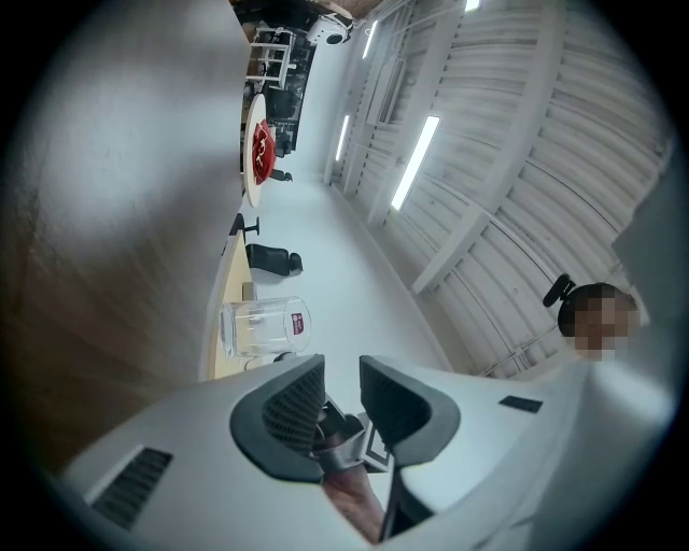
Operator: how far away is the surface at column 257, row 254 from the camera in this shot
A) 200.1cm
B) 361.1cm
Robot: A)
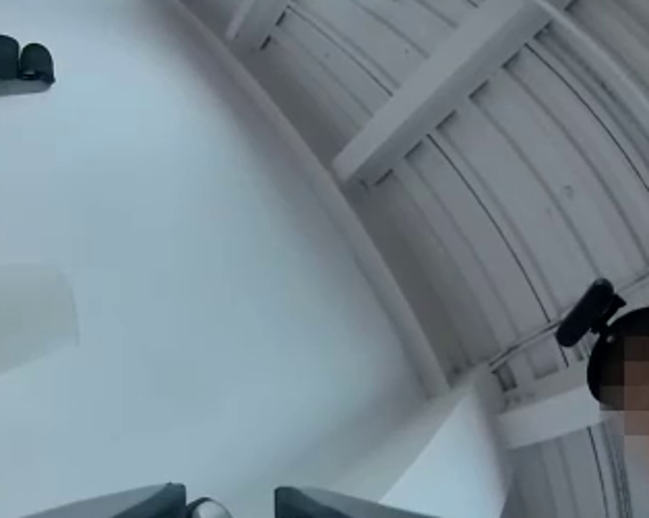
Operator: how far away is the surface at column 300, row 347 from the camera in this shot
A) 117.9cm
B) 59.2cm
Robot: A)
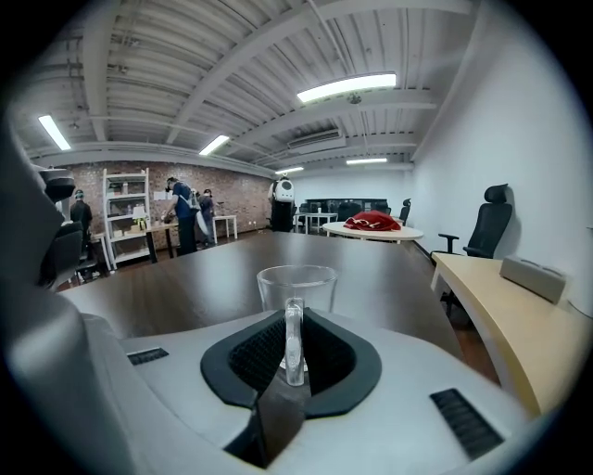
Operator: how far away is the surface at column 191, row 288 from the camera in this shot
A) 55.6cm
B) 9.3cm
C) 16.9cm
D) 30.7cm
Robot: D)
